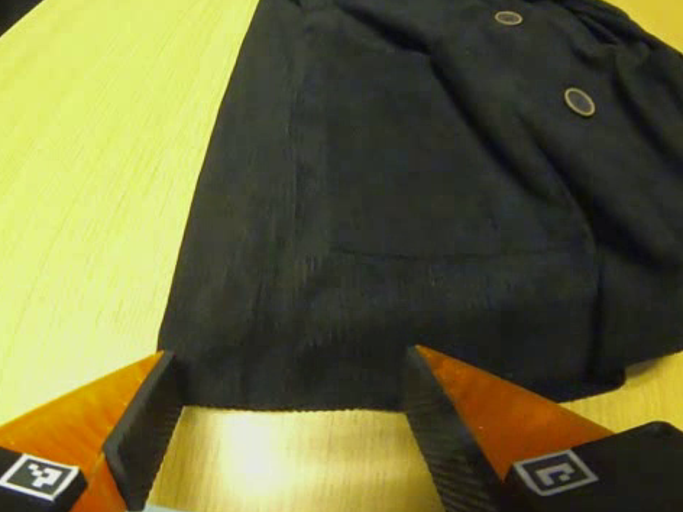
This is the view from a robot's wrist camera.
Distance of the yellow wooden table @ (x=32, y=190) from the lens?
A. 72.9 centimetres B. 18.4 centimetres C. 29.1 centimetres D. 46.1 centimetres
B
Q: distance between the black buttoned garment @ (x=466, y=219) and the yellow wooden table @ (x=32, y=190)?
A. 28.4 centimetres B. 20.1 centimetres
B
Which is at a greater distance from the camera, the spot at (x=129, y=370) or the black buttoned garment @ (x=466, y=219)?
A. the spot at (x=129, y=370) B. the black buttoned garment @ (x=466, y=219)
B
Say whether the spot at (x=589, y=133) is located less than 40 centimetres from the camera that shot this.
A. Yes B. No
A
